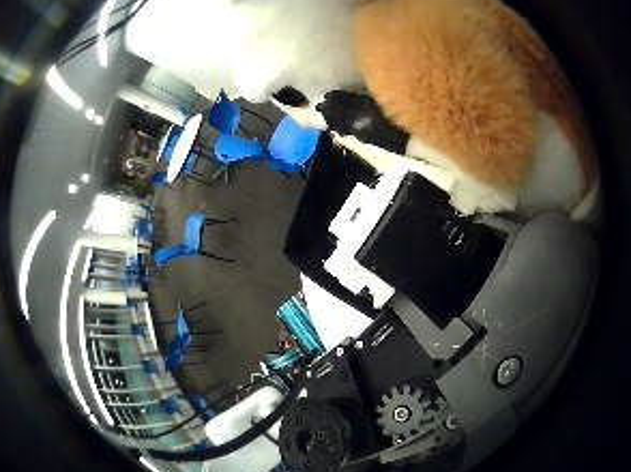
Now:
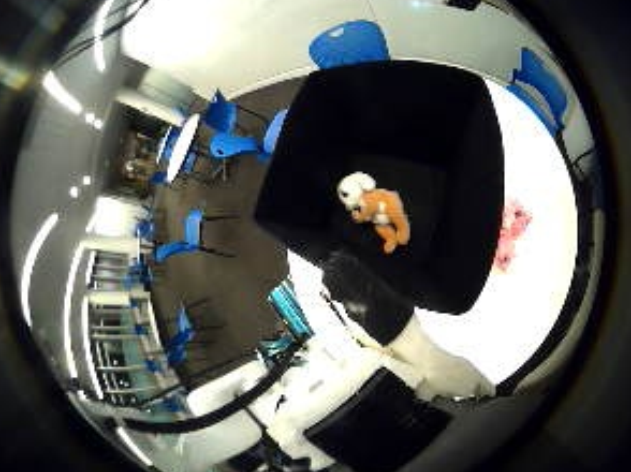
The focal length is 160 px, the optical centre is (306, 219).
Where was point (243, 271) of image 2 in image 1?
[244, 277]
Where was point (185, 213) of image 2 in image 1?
[185, 215]
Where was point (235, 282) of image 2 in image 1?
[235, 287]
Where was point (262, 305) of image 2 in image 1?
[265, 314]
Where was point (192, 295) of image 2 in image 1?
[190, 298]
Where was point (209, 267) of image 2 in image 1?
[209, 271]
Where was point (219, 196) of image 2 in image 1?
[221, 199]
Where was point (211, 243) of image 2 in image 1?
[211, 248]
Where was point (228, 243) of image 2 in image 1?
[229, 248]
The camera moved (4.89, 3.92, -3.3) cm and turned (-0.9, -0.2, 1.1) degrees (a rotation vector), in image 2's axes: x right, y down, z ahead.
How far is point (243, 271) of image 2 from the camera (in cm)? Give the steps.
Match in image 1: (244, 277)
Lens distortion: small
Without the rotation = (244, 277) rotated by (0.9, 0.2, -1.1) degrees = (246, 275)
Disparity in y = 275 - 271 = 4 px, too small to triangulate
Depth by eye ≈ 184.0 cm
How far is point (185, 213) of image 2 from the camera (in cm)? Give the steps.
Match in image 1: (185, 215)
Lens distortion: too large to triangulate
Depth by eye ≈ 302.7 cm
